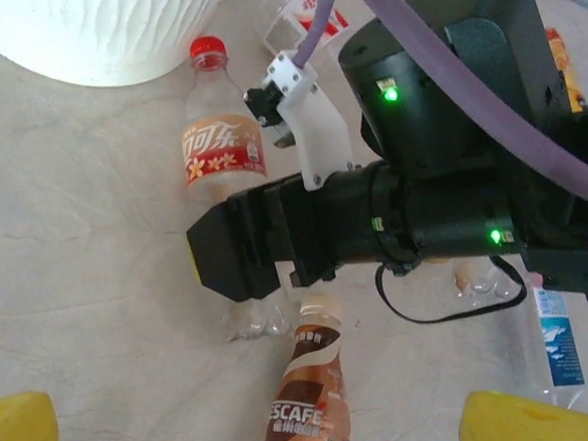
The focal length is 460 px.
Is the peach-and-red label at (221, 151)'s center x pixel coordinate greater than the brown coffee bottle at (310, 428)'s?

no

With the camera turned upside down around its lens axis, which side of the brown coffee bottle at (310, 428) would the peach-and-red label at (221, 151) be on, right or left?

right

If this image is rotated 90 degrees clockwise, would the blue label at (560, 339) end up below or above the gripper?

below

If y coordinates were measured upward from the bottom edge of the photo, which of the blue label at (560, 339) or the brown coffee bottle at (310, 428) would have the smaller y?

the brown coffee bottle

